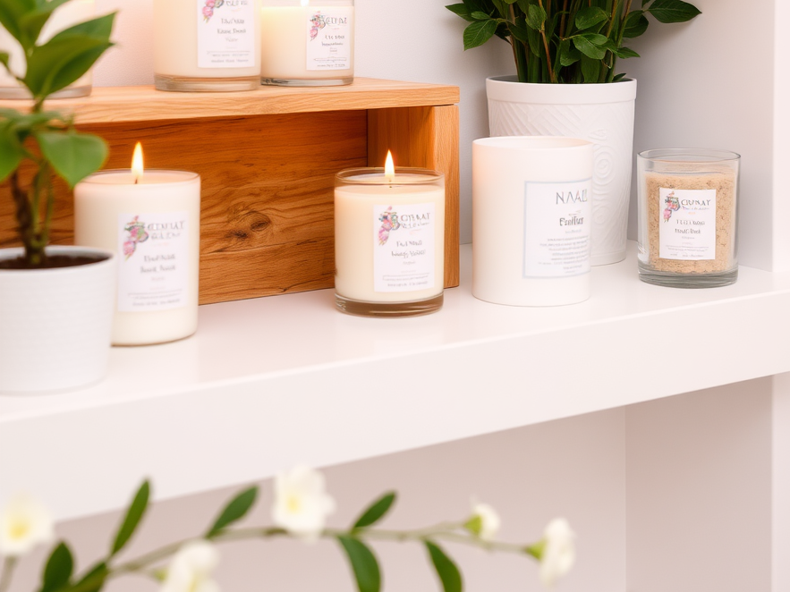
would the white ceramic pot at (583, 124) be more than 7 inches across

No

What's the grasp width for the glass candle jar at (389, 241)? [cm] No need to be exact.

roughly 7 centimeters

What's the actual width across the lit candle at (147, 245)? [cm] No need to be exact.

Best guess: 8 centimeters.

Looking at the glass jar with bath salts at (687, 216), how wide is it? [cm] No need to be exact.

I'd say 7 centimeters.

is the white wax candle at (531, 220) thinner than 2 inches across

No

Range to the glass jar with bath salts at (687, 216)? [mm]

The camera is 1136 millimeters from the glass jar with bath salts at (687, 216).

